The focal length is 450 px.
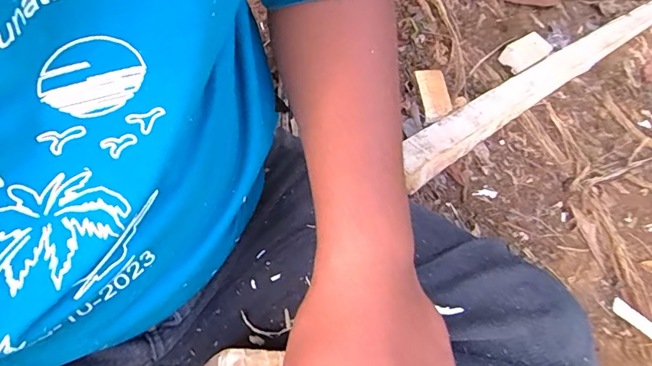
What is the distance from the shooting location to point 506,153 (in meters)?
0.73

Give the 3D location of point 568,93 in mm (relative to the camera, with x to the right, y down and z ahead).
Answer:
(438, -164, 841)

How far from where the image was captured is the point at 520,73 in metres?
0.80

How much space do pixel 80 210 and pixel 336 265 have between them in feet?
0.43

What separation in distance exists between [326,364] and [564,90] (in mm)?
798

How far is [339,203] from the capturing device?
0.26 m

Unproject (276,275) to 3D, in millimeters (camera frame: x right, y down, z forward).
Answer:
(-40, 73, 366)

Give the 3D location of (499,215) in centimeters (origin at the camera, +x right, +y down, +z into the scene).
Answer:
(25.1, 4.6, 68.4)

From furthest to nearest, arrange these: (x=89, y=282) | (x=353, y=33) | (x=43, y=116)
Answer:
(x=353, y=33)
(x=89, y=282)
(x=43, y=116)

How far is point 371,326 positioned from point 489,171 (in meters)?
0.53

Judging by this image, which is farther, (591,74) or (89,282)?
(591,74)

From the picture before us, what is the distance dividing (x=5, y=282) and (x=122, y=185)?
0.06 meters

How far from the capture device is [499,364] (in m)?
0.38

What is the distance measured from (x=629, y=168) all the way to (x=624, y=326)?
26.8 centimetres

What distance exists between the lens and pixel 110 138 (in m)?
0.18

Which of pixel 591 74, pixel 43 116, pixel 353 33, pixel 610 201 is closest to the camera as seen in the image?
pixel 43 116

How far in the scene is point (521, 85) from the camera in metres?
0.77

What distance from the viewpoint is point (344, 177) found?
0.26 metres

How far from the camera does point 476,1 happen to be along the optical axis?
33.01 inches

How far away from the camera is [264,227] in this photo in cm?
37.0

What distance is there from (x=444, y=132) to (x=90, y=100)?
0.57 meters

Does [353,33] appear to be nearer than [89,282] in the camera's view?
No

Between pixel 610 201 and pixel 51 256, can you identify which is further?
pixel 610 201
